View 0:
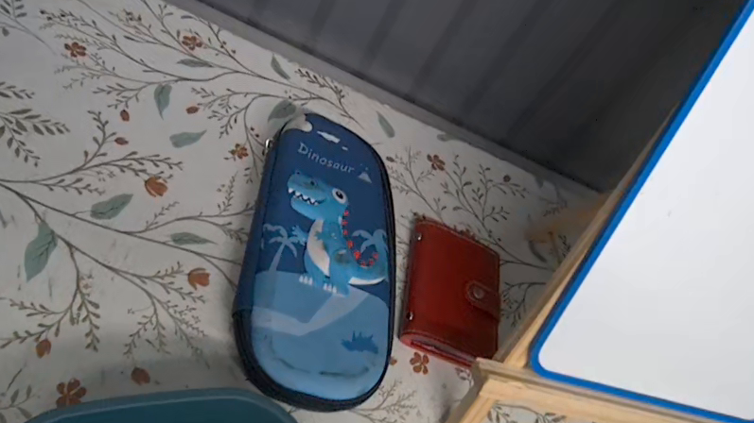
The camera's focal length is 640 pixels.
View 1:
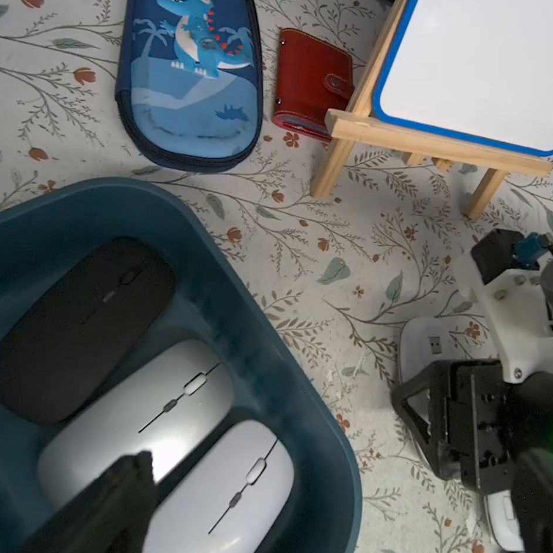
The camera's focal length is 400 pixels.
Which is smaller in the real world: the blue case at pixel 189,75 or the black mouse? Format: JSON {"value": "black mouse"}
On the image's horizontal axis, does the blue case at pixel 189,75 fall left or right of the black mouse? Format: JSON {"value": "right"}
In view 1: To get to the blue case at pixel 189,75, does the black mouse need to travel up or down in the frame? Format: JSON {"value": "up"}
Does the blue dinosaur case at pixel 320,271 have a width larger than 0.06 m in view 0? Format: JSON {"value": true}
